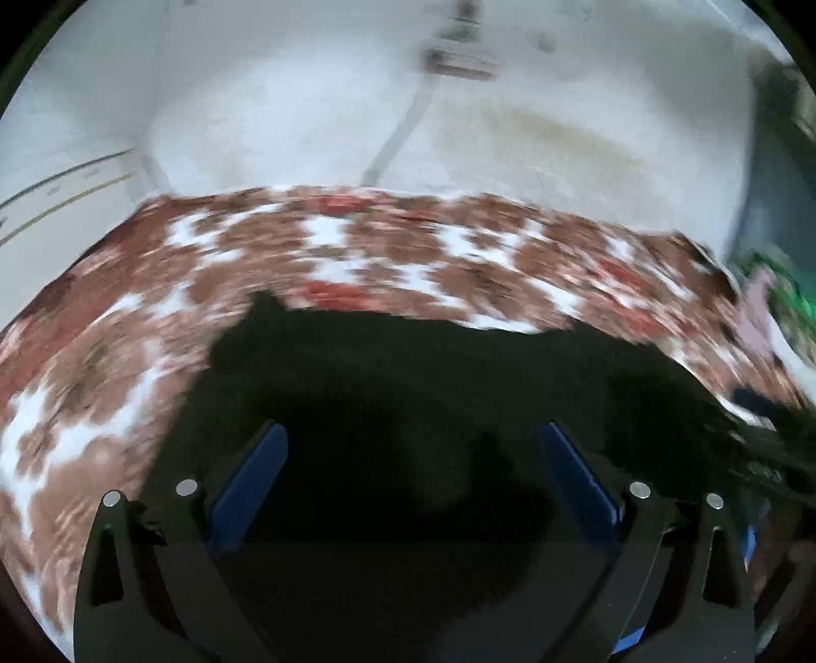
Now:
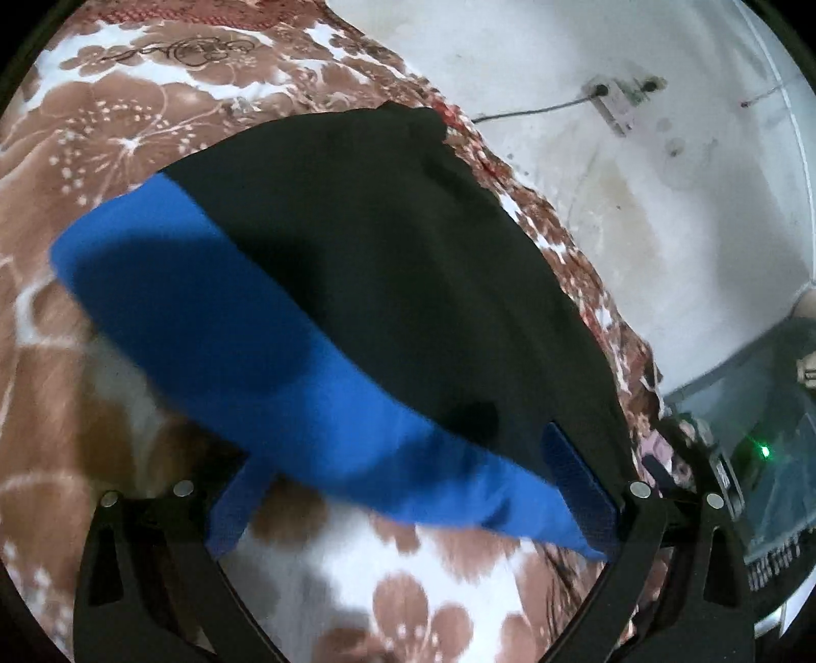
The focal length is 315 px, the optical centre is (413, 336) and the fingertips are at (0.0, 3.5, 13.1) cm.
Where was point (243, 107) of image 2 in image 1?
[137, 434]
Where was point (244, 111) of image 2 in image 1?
[139, 437]
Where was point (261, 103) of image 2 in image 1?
[151, 407]
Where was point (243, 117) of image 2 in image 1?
[143, 447]
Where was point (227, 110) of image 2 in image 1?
[130, 453]
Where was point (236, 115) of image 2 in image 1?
[138, 450]
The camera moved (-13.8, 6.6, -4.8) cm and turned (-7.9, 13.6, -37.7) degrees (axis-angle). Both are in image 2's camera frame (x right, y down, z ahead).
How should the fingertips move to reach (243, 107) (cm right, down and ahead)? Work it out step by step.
In image 1: (137, 434)
Lens distortion: too large to triangulate
Estimated depth: about 16.8 cm
Right of the camera: about -13.2 cm
Down from the camera: about -17.7 cm
From the fingertips = (right, down, depth) - fingertips = (-13.2, -17.7, 16.8) - (0.0, 3.5, 13.1) = (-13.2, -21.2, 3.7) cm
If I closed now, would that point be between the fingertips? no
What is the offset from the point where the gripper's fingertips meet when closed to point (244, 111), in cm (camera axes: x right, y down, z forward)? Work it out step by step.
In image 1: (139, 437)
Lens distortion: too large to triangulate
Estimated depth: about 16.8 cm
Right of the camera: about -13.0 cm
Down from the camera: about -17.3 cm
From the fingertips = (right, down, depth) - fingertips = (-13.0, -17.3, 16.8) - (0.0, 3.5, 13.1) = (-13.0, -20.8, 3.7) cm
If I closed now, would that point be between the fingertips? no
